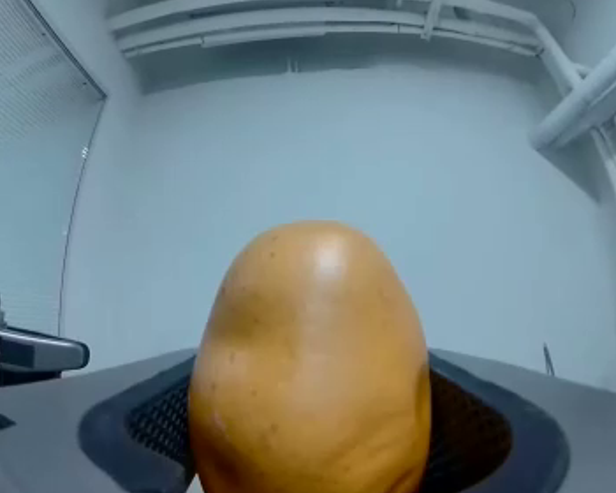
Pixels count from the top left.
* **viewer distance to the surface at column 87, row 187:** 1.20m
* **depth to the surface at column 92, row 80:** 1.13m
* **the surface at column 141, row 129 depth (from camera):** 1.56m
* **estimated depth of the surface at column 115, row 238:** 1.39m
